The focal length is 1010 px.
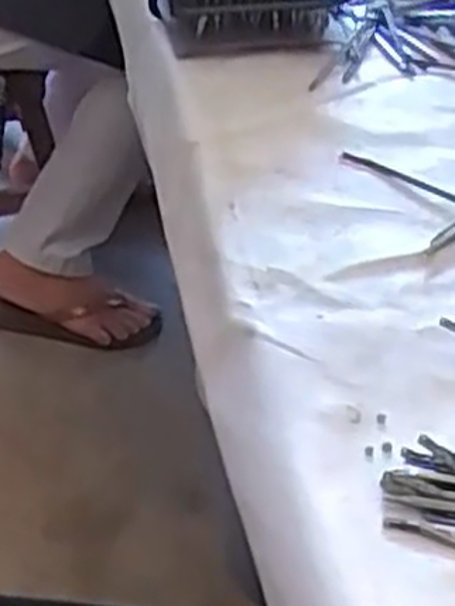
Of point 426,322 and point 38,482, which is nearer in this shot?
point 426,322

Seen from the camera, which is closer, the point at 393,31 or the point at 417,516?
the point at 417,516

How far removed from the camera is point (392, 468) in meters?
0.474

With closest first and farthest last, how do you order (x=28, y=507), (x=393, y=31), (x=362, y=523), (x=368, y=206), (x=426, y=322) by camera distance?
(x=362, y=523) → (x=426, y=322) → (x=368, y=206) → (x=393, y=31) → (x=28, y=507)

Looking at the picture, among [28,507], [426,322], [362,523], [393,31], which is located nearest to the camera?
[362,523]

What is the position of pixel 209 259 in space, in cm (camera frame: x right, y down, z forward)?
(-1.1, -2.6, 60.6)

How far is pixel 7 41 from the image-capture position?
1095 millimetres

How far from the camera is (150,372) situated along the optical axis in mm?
1234

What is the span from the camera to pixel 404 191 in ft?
2.160

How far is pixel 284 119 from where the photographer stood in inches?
28.20

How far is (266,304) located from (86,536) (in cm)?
60.2

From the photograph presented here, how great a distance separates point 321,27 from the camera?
0.805 metres

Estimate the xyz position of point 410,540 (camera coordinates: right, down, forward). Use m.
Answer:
(0.080, 0.103, 0.443)

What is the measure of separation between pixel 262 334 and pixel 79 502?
0.640 meters

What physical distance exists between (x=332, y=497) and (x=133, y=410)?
2.490 ft

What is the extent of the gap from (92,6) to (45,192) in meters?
0.243

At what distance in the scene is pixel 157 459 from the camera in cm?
114.5

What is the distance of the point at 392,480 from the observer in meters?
0.463

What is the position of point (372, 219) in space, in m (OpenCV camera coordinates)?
(0.093, -0.053, 0.640)

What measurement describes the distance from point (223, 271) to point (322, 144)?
0.156 m

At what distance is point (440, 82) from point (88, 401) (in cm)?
62.3

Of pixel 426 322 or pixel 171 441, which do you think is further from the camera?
pixel 171 441

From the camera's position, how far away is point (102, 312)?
1.266 metres
